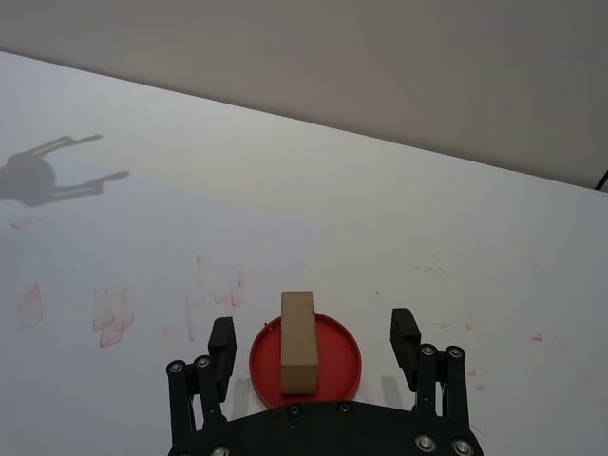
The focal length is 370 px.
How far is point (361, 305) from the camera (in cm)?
26.0
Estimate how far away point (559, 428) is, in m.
0.21
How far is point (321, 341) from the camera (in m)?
0.22
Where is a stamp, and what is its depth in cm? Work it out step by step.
Pixel: (297, 340)
Opposite edges: (299, 291), (299, 394)
Size in the image = 394 - 291 = 103 px
Physical size ≈ 5.3 cm
Depth = focal length * physical size / size in the image = 370 * 5.3 / 103 = 19.0 cm
